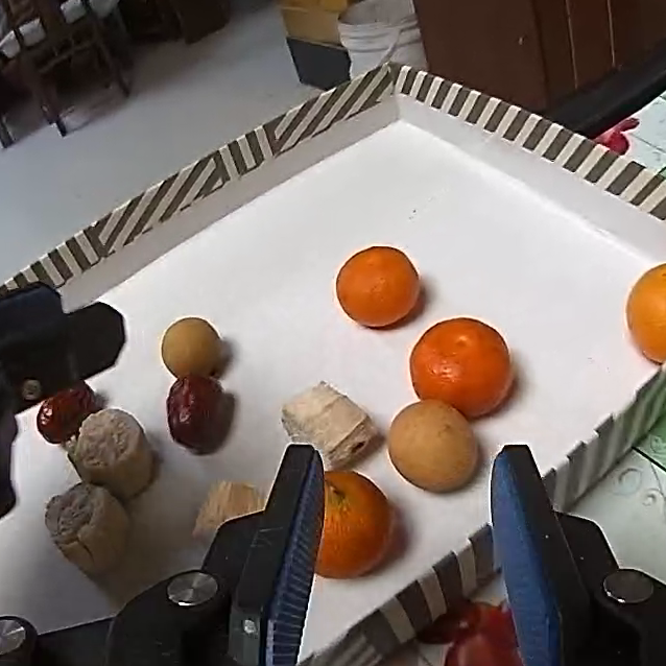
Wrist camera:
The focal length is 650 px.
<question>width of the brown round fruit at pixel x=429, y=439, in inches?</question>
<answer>1.0 in</answer>
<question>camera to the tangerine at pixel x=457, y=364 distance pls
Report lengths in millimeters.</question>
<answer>196 mm</answer>
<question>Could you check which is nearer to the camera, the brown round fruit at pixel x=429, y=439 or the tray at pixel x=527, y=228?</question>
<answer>the brown round fruit</answer>
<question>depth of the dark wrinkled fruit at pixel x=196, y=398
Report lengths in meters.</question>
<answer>0.218 m</answer>
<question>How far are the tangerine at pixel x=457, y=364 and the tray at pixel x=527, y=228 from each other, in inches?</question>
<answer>3.8 in</answer>
